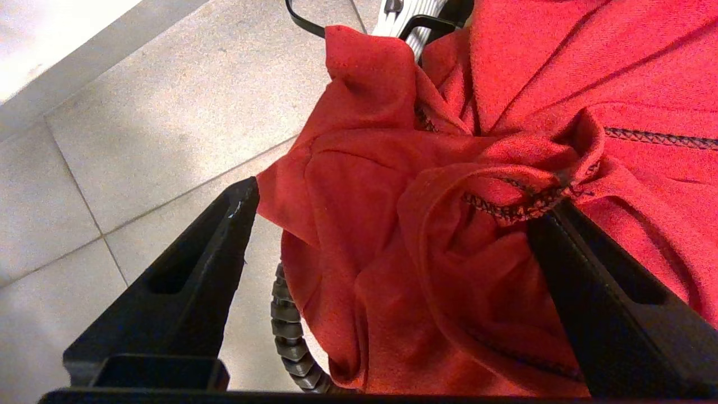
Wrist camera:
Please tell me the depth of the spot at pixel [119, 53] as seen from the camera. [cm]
approx. 64.5 centimetres
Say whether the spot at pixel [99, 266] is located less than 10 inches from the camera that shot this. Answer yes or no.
no
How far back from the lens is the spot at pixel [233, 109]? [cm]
approx. 62.1 centimetres
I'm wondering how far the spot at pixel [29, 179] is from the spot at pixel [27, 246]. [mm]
approx. 137 millimetres
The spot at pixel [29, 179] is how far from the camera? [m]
approx. 0.716 metres
